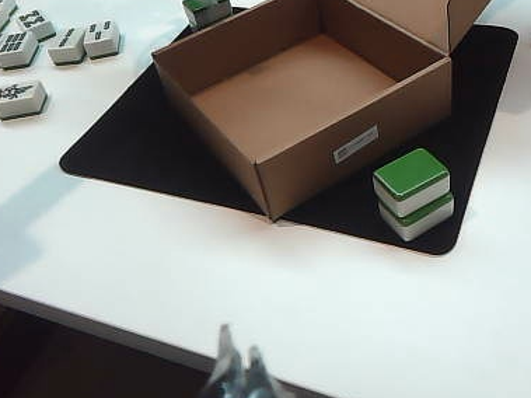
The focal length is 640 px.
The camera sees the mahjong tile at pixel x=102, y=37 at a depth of 715 millimeters.
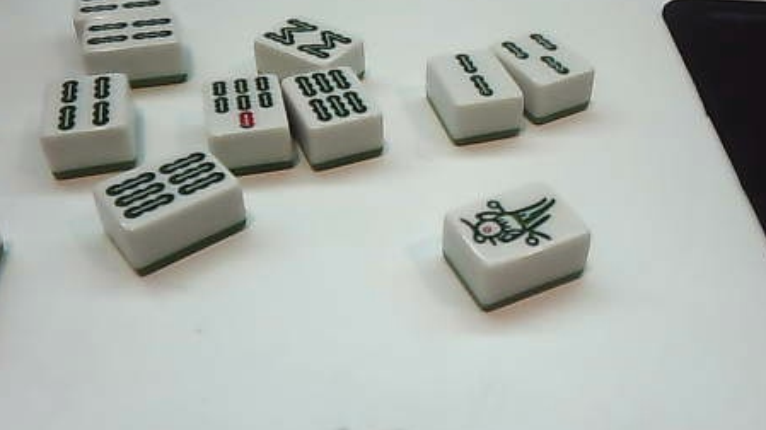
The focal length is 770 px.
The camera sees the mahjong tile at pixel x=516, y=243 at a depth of 263 millimeters.
